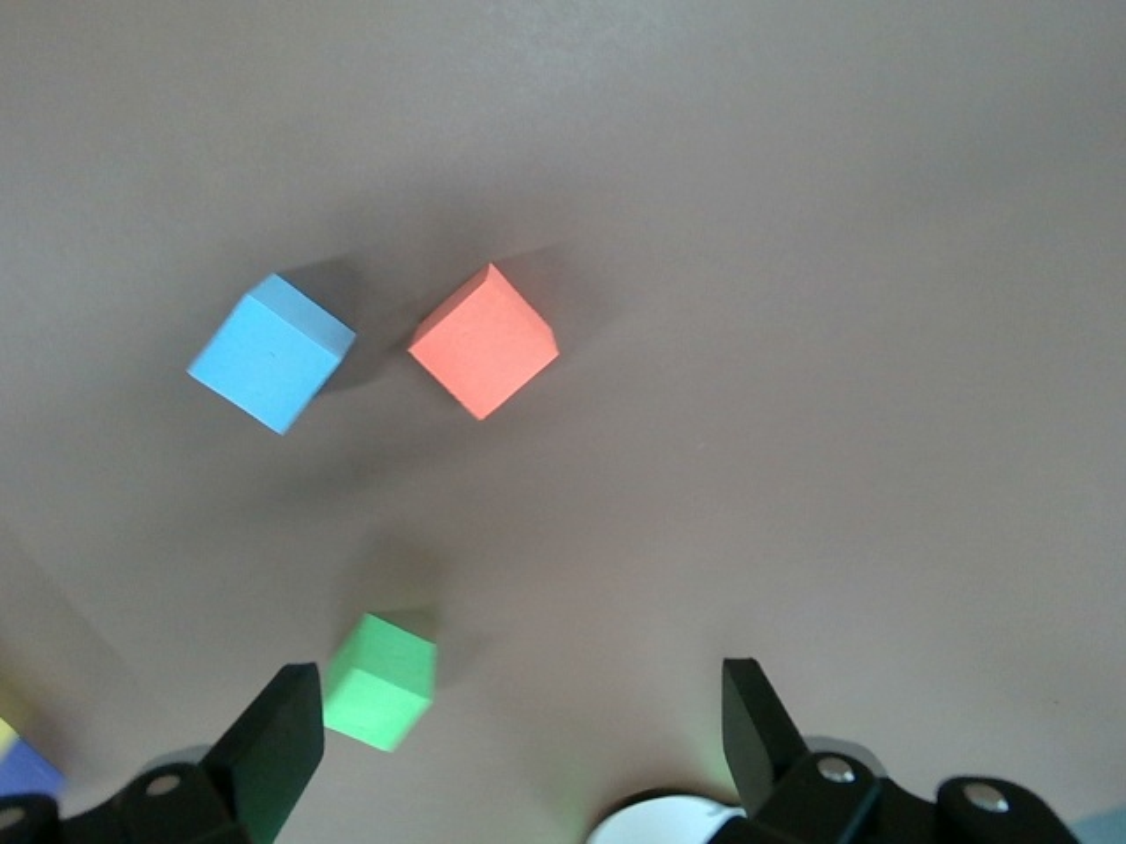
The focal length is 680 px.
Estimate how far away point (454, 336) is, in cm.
38.6
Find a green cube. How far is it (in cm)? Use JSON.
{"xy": [382, 681], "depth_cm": 48.0}
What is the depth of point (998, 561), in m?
0.57
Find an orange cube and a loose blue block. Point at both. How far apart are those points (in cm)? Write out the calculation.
Orange cube: at (484, 340), depth: about 38.9 cm
Loose blue block: at (268, 352), depth: about 37.8 cm
Difference in the image plane: about 12.0 cm
Depth difference = 38.9 - 37.8 = 1.1 cm
Distance = sqrt(difference in the image plane^2 + depth difference^2) = sqrt(12.0^2 + 1.1^2) = 12.1 cm
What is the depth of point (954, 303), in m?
0.47
